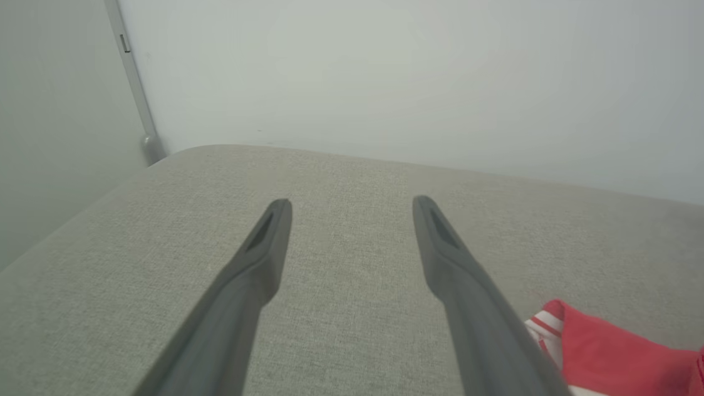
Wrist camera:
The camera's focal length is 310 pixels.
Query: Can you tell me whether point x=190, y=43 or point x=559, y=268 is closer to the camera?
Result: point x=559, y=268
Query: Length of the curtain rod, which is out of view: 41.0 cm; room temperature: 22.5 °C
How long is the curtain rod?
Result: 41.0 cm
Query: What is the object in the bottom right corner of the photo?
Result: A piece of folded or crumpled fabric
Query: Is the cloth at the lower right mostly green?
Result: No, it's mostly red
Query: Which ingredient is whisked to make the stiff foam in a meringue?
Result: Egg whites
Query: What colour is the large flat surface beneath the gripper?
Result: Greyish beige
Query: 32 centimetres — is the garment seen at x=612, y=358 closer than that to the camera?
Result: Yep
